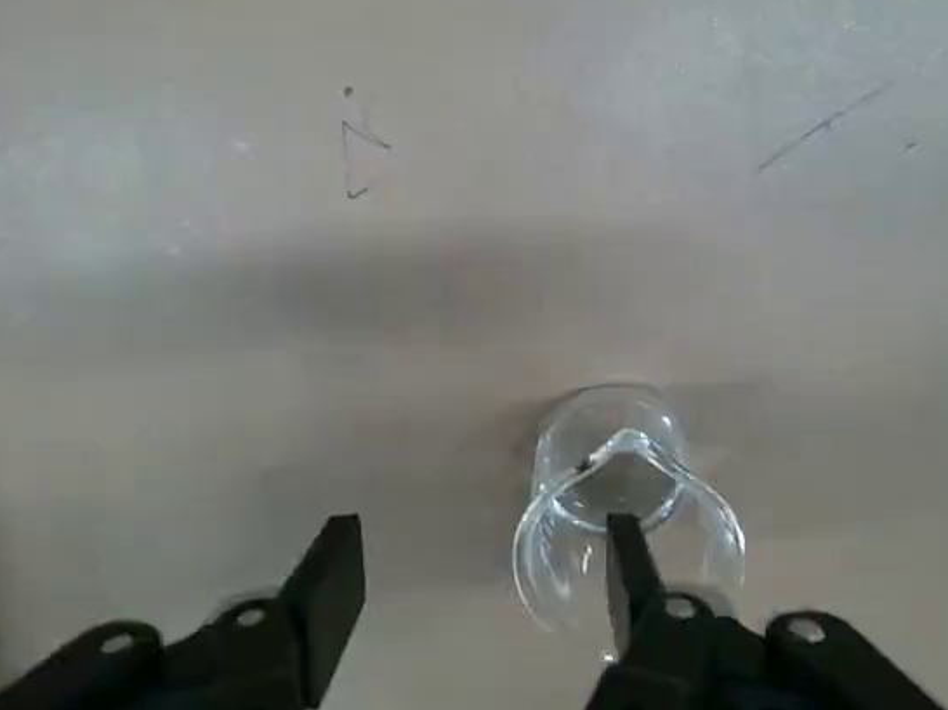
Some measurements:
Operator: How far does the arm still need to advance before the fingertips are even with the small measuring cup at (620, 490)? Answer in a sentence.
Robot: The remaining forward travel before the fingers are even with the small measuring cup at (620, 490) is 1.8 inches.
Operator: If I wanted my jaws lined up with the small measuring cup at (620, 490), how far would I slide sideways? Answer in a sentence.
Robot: The sideways correction needed to align the end effector with the small measuring cup at (620, 490) is 1.5 inches to the right.
